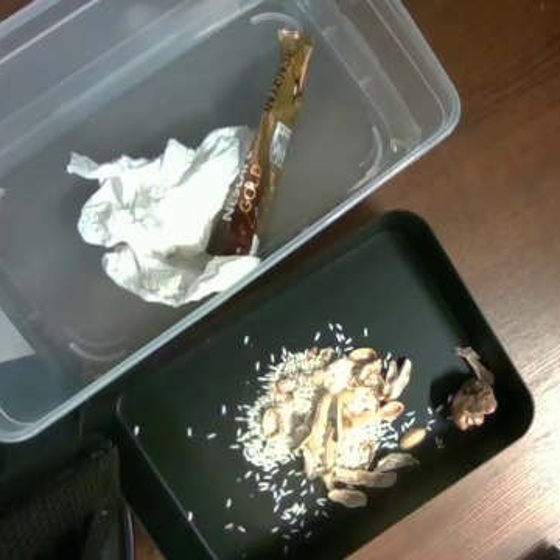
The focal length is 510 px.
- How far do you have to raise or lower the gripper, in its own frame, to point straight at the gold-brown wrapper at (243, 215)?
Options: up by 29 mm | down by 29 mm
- down by 29 mm
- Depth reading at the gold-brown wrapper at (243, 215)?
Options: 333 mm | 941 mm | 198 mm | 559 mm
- 333 mm
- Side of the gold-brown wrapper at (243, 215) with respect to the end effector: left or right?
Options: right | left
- left
